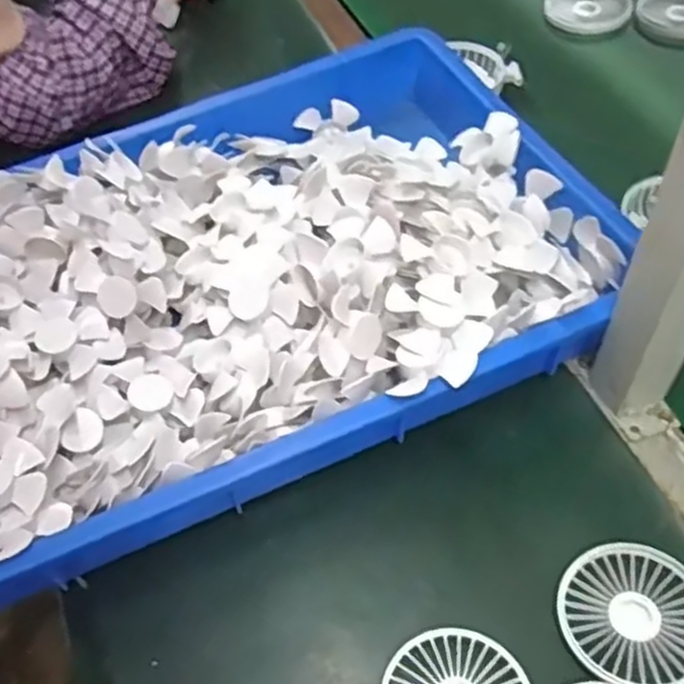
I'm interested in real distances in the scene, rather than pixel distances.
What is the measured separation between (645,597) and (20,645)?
902 mm

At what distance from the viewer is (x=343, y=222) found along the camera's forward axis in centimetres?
57.4

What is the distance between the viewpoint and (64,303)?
58.3cm

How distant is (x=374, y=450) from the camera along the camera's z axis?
0.550 meters

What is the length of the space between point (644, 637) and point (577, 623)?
3.8cm

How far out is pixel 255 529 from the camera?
0.517 metres

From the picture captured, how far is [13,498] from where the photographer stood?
0.471 meters

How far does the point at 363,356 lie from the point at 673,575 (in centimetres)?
24.0

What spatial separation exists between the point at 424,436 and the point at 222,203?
25.0 centimetres

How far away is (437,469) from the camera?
53.3 centimetres

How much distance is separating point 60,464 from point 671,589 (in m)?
0.409

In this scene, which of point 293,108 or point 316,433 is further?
point 293,108

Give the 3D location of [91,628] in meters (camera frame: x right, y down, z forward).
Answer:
(-0.166, 0.191, 0.482)

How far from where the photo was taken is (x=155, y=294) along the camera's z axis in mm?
576

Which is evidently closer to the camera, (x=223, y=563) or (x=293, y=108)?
(x=223, y=563)

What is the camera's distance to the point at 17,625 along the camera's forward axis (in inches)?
41.24

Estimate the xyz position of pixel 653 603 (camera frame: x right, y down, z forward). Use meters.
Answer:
(0.191, 0.163, 0.471)

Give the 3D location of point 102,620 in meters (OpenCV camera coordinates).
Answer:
(-0.159, 0.185, 0.484)

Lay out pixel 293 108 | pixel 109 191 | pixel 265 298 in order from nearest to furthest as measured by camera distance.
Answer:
1. pixel 265 298
2. pixel 109 191
3. pixel 293 108

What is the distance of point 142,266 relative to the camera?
1.887ft

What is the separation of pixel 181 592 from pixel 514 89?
1.915ft

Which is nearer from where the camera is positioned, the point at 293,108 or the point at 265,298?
the point at 265,298

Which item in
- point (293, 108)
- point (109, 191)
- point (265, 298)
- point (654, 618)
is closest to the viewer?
point (654, 618)
